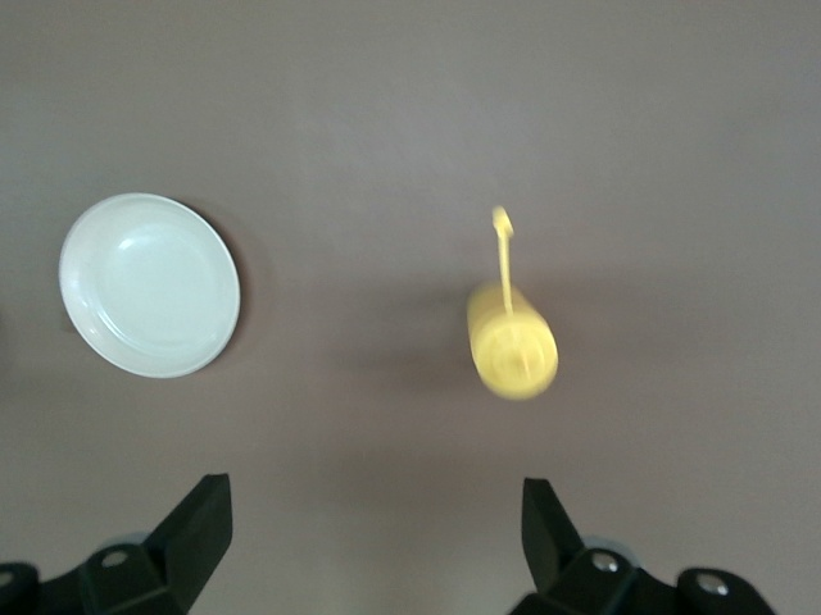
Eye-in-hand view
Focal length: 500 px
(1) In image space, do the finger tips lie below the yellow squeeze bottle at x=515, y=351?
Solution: yes
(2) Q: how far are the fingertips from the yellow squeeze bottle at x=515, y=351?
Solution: 8.5 inches
